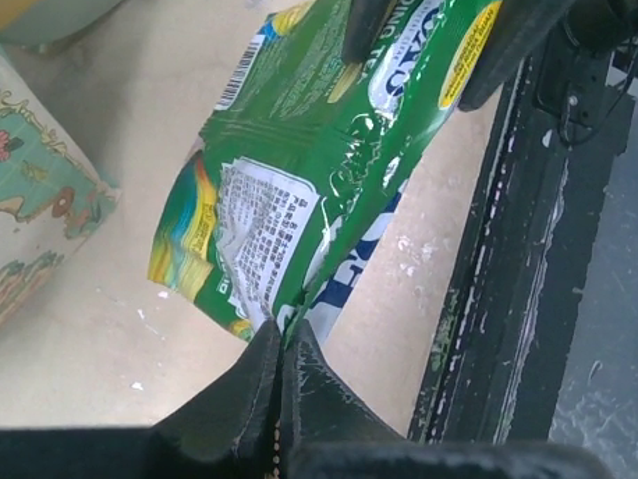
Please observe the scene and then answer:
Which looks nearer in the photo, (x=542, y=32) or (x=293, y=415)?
(x=293, y=415)

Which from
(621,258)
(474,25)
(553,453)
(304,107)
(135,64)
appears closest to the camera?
(553,453)

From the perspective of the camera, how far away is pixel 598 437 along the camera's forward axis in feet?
1.651

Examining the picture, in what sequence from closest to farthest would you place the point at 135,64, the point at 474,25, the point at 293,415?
the point at 293,415 → the point at 474,25 → the point at 135,64

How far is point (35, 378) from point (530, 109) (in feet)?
1.606

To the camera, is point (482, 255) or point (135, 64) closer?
point (135, 64)

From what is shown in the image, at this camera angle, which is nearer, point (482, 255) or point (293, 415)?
point (293, 415)

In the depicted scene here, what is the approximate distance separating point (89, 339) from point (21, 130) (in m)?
0.226

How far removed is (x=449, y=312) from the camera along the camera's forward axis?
485 millimetres

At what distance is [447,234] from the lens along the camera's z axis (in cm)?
49.3

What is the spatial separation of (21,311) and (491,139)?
42.7 cm

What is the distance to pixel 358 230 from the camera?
13.1 centimetres

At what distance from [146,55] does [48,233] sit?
0.660 ft

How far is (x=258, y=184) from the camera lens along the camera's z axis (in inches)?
6.40

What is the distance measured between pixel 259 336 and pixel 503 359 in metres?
0.412

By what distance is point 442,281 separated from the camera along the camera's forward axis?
48.6 centimetres

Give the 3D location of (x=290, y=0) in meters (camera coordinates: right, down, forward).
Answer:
(-0.025, -0.210, 0.475)

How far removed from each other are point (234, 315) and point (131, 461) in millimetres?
143

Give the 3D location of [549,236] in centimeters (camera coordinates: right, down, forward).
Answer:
(21.8, -0.3, 51.1)

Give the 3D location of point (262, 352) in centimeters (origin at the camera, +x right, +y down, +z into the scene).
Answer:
(-1.2, 2.4, 11.5)

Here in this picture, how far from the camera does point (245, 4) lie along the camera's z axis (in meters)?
0.464

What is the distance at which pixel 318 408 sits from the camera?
0.280 ft

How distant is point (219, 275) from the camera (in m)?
0.186
